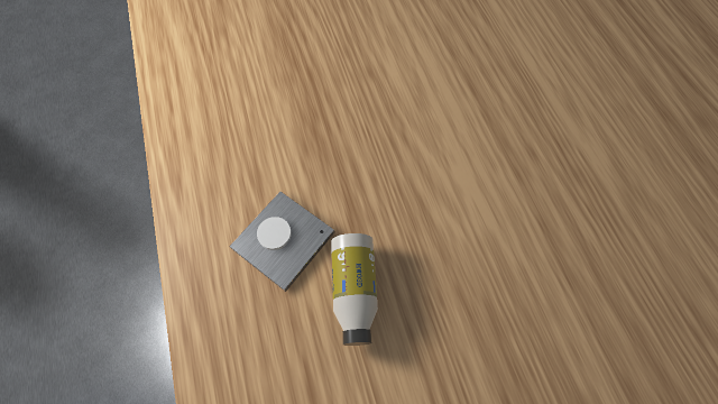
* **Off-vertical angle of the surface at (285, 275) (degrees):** 89
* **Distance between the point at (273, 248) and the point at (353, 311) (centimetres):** 12.5
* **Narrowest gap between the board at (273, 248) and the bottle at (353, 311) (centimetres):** 1.3
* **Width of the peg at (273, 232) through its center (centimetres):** 4.0
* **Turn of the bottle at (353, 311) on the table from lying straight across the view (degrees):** 87
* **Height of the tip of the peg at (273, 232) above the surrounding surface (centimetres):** 0.7
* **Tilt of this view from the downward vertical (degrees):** 24
